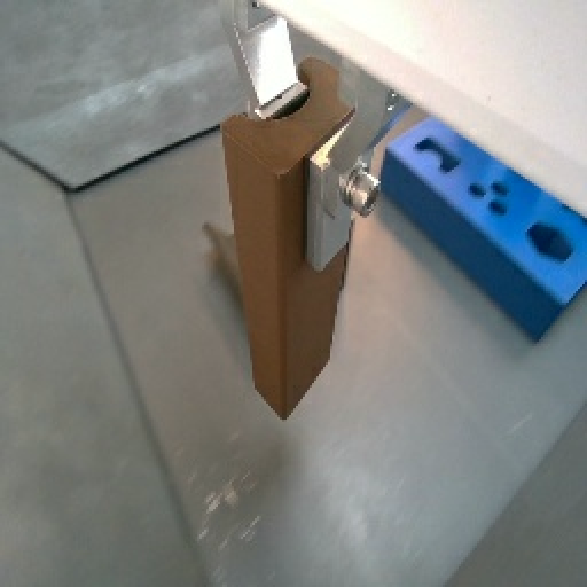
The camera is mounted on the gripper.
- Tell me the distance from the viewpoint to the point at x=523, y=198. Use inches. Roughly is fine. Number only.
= 15
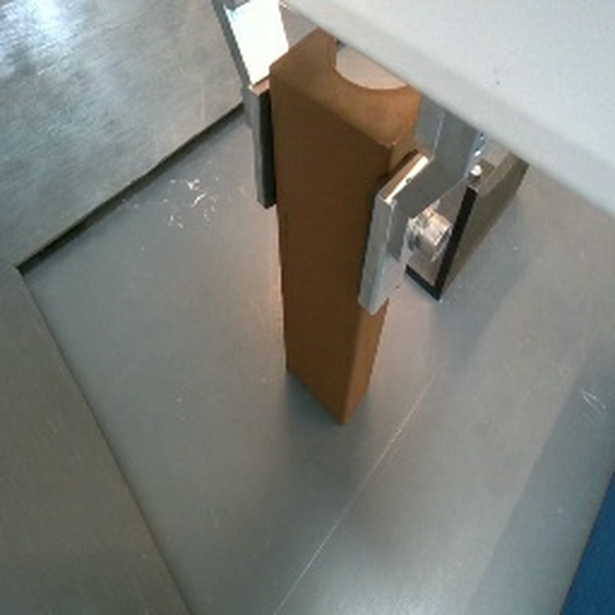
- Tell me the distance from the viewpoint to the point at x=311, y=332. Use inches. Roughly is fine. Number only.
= 8
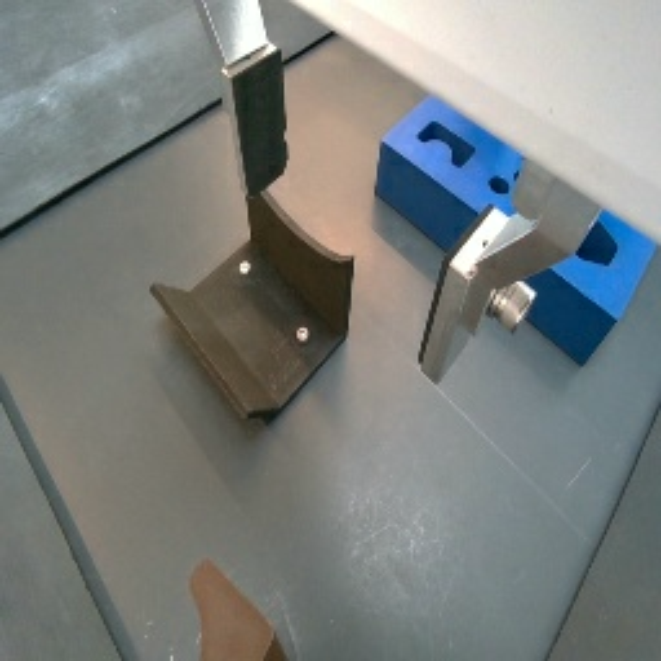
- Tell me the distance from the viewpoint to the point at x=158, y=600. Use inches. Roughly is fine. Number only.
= 10
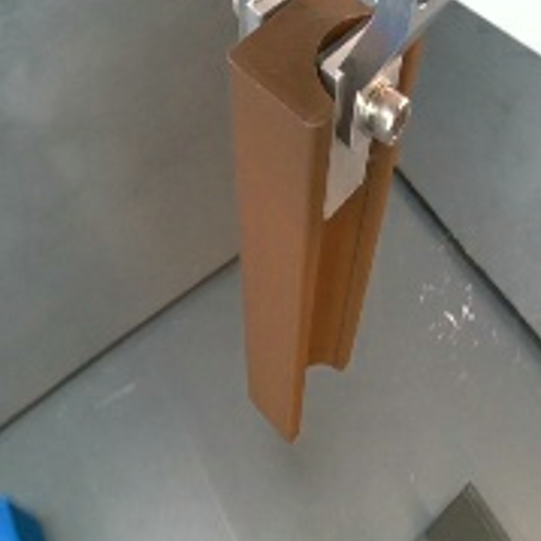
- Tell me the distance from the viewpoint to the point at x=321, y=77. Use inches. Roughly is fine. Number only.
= 5
